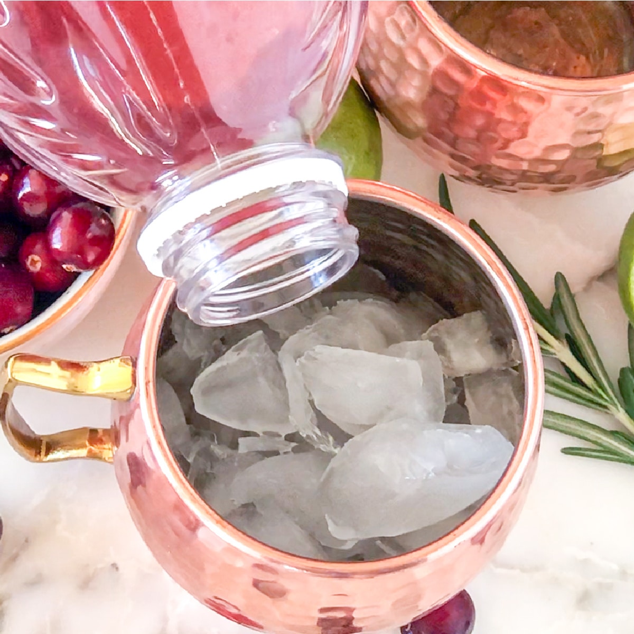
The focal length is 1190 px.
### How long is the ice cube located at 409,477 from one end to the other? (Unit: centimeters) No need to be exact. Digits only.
4

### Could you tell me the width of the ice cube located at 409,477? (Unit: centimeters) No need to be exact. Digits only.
2

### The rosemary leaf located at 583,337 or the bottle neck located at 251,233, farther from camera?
rosemary leaf

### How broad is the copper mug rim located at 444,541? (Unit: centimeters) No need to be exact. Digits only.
8

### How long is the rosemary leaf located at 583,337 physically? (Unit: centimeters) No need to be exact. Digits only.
4

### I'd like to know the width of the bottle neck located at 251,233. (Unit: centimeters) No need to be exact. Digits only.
4

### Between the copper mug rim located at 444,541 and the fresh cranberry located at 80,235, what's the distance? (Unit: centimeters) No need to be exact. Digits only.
11

